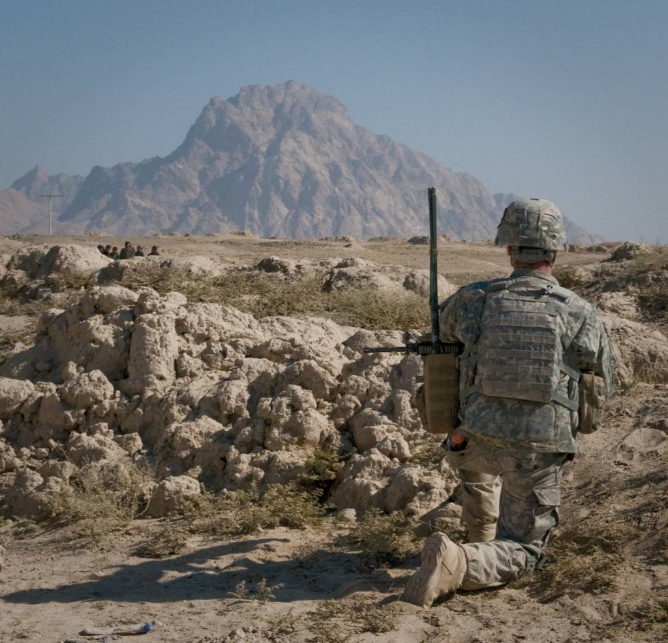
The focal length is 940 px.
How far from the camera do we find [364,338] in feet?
25.0

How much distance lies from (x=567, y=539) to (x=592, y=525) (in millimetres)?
156

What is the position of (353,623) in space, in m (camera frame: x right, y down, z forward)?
(0.09, 1.36, 4.22)

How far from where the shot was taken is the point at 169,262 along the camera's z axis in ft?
37.2

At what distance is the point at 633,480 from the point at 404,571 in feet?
4.91

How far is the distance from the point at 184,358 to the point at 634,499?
12.3ft

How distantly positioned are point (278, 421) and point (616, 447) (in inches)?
90.0

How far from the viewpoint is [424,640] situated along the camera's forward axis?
4.05 metres

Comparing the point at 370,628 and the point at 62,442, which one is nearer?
the point at 370,628

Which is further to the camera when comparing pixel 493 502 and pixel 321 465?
pixel 321 465

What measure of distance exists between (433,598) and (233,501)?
2184 mm

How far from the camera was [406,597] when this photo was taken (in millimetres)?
4305

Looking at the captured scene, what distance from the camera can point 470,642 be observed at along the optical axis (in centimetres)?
401

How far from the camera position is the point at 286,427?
21.9 ft

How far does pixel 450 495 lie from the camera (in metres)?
5.80

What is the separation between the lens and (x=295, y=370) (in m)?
7.02

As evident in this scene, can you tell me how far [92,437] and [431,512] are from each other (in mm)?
2727

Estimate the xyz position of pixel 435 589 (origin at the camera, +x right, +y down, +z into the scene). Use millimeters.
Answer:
(454, 1201, 4211)

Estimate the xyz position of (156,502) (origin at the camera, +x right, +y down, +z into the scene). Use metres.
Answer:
(-1.18, 1.20, 6.25)

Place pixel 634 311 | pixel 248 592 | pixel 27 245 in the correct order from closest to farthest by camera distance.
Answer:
pixel 248 592, pixel 634 311, pixel 27 245

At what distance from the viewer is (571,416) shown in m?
4.41

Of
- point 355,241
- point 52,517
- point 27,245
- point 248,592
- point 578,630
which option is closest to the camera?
point 578,630

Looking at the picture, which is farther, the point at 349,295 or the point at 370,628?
the point at 349,295
